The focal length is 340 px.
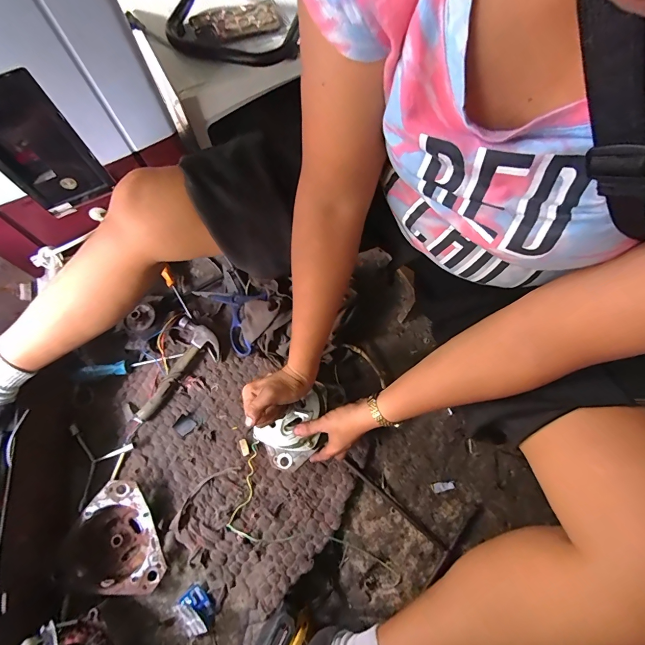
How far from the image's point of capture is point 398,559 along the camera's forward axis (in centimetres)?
57.4

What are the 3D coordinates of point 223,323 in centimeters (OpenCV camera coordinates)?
(-21.1, 0.3, 73.5)

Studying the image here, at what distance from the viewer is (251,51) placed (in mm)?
651

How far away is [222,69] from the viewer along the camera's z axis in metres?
0.63

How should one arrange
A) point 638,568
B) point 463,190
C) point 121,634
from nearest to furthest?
point 463,190, point 638,568, point 121,634

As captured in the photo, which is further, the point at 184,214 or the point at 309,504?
the point at 309,504

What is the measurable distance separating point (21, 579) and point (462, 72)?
2.751 feet

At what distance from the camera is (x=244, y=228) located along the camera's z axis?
455mm

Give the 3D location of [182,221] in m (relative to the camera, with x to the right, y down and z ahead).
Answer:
(-0.183, -0.132, 0.451)

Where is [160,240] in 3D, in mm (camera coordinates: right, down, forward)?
(-210, -107, 449)

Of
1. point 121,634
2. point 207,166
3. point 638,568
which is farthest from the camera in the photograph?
point 121,634

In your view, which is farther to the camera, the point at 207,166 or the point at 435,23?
the point at 207,166

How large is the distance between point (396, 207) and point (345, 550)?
1.786ft

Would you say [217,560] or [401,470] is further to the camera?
[401,470]

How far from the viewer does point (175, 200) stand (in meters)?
0.45

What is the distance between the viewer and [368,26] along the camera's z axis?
202 mm

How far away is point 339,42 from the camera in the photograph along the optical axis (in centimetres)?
22.2

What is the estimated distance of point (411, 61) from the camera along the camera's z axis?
0.637 feet

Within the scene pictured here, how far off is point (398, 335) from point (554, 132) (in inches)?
21.50

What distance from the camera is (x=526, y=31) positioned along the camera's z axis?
166 millimetres

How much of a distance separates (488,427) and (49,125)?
0.73 metres

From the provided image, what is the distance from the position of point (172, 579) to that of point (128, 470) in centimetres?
18.8

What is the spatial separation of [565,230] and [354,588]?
0.60 m
